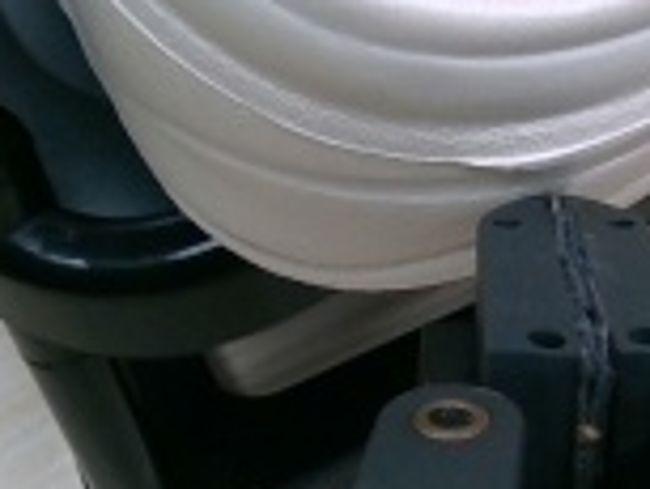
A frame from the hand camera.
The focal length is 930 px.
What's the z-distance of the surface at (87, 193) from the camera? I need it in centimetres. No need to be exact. 16
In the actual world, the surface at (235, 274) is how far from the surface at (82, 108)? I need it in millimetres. 45
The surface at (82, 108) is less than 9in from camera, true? Yes
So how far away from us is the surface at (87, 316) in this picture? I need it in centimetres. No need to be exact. 16
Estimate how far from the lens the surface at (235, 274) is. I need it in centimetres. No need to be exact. 15
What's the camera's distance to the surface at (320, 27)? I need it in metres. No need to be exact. 0.09
